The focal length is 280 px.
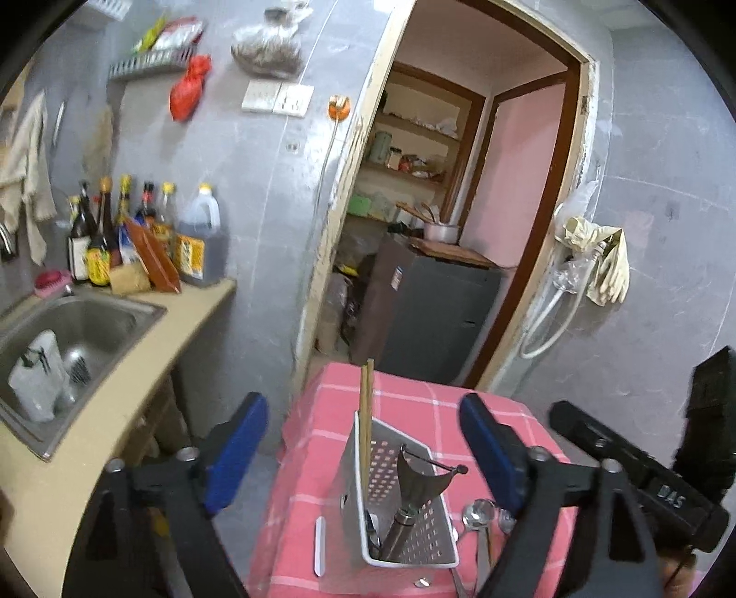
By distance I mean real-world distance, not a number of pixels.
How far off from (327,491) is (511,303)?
36.49 inches

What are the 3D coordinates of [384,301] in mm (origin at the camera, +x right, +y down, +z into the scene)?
(101, -93, 1376)

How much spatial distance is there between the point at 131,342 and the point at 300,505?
0.396m

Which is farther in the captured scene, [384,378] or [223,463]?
[384,378]

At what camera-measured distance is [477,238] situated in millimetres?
1572

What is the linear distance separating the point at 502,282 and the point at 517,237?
0.786ft

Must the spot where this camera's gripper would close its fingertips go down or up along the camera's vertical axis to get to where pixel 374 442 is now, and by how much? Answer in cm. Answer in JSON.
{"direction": "down", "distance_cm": 6.3}

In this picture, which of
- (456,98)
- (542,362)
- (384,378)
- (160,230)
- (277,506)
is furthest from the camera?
(456,98)

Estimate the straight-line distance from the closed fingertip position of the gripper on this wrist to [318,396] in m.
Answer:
0.330

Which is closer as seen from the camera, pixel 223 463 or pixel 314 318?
pixel 223 463

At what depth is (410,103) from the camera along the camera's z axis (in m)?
1.594

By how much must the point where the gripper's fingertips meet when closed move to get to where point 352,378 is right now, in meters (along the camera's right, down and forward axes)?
(-0.020, 0.067, 0.365)

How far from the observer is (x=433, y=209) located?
1810 millimetres

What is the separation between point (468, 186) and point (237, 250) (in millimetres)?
1661

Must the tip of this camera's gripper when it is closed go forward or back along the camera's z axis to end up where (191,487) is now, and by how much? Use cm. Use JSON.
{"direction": "back", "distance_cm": 6.9}

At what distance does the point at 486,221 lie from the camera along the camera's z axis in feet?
4.900

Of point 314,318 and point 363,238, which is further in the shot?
point 363,238

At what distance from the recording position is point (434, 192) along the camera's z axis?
1.942 metres

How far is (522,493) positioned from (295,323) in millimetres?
787

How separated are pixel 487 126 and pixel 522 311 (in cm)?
146.5

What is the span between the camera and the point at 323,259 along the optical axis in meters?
0.741

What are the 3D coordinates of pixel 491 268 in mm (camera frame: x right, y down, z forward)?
(600, -244, 1226)

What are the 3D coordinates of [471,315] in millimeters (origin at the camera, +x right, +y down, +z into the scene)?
(524, -26, 1306)

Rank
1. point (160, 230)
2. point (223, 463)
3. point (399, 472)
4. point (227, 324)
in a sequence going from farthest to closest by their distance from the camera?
point (227, 324), point (160, 230), point (399, 472), point (223, 463)

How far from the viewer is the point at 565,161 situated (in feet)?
2.261

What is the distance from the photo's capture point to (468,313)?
1.299 m

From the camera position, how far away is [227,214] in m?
0.641
